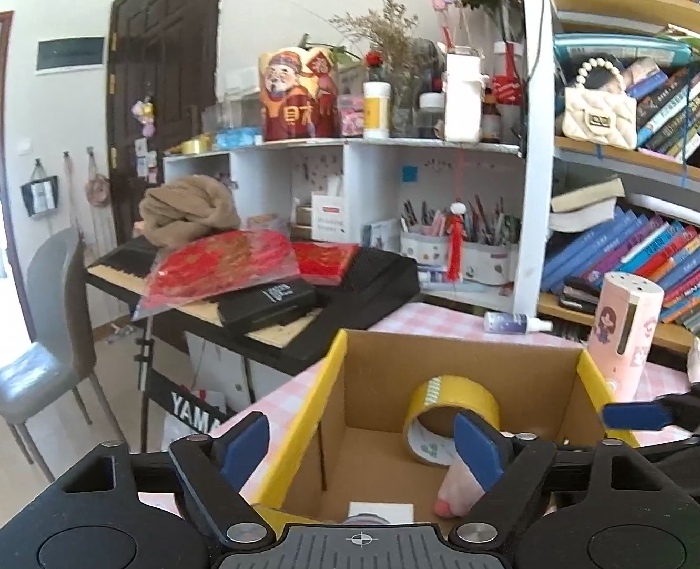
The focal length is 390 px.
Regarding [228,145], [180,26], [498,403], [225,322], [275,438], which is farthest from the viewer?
[180,26]

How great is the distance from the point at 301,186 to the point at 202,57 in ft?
2.561

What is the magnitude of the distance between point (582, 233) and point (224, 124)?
954 millimetres

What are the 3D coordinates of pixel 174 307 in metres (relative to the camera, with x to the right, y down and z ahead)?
(-0.333, 0.038, 0.692)

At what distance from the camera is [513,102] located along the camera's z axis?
633 mm

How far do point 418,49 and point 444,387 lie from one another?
2.379ft

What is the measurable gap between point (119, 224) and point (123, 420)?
4.103 feet

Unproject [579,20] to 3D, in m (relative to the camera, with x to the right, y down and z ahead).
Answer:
(0.416, -0.509, 0.516)

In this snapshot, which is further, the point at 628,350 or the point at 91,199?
the point at 91,199

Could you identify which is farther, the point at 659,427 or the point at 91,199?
the point at 91,199

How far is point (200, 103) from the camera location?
140.1 centimetres

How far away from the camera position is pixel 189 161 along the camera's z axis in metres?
1.235

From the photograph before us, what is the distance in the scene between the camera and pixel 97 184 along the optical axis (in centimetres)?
197.0

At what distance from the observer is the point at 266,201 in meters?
1.161

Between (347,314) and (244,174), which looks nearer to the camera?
(347,314)

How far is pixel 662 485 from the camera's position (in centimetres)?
5.7

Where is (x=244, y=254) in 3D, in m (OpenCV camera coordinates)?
(-0.226, -0.067, 0.825)

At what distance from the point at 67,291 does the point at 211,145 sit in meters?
0.653

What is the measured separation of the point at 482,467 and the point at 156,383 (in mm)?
1254

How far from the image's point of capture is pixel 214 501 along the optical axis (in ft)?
0.212

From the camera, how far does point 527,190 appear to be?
1.868ft

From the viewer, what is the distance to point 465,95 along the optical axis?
539 mm

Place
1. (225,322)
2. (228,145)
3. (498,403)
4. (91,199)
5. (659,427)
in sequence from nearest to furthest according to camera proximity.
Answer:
(659,427), (498,403), (225,322), (228,145), (91,199)
